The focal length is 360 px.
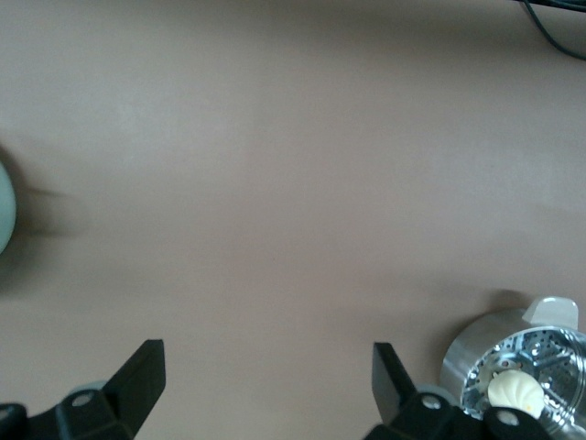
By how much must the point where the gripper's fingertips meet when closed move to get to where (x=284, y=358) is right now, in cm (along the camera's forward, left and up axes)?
(42.1, 0.7, -16.7)

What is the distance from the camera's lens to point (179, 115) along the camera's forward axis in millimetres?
543

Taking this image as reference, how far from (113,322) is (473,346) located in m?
0.572

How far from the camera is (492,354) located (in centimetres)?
57.5

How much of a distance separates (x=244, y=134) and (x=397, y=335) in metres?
0.405

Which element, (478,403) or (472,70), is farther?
(478,403)

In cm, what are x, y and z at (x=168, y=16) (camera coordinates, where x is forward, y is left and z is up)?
(52.9, 19.2, 30.9)

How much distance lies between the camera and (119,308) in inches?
22.81

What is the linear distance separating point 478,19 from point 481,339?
477mm

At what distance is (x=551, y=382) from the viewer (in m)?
0.571

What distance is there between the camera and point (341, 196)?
0.553 meters

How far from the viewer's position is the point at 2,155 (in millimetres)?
555

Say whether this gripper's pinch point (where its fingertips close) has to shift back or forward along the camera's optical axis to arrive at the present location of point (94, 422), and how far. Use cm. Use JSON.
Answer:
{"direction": "back", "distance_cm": 6.8}

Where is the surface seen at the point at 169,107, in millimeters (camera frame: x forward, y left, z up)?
(543, 193, 175)

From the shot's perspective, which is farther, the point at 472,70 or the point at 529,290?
the point at 529,290

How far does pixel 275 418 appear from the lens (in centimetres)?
59.7

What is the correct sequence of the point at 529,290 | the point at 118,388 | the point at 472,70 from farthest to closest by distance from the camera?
1. the point at 529,290
2. the point at 472,70
3. the point at 118,388

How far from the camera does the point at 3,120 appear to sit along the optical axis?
549 mm

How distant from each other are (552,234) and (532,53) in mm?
278

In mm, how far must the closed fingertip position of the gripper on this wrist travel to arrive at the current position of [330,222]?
404

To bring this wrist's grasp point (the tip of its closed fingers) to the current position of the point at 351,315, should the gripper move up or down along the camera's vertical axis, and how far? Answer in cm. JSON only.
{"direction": "down", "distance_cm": 9.3}

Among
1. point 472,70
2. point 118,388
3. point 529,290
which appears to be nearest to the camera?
point 118,388

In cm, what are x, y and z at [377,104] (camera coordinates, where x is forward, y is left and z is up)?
(53.7, -12.5, 17.8)

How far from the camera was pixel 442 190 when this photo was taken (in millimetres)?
550

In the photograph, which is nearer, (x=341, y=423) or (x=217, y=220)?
(x=217, y=220)

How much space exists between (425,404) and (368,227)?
46.4 centimetres

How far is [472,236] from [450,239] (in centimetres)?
3.5
